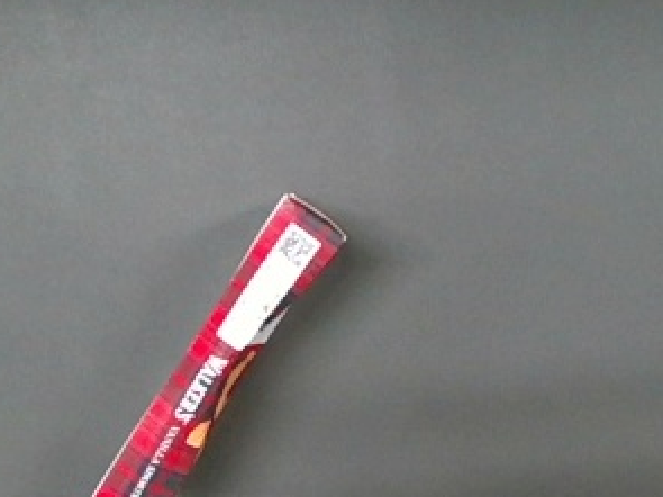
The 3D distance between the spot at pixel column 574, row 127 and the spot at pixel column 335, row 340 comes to 20.0 cm.
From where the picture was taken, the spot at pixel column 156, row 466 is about 49.5 cm away.
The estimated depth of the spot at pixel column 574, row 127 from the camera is 55.6 cm.
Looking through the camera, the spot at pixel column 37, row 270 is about 55.0 cm away.
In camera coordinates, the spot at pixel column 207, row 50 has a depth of 54.7 cm.
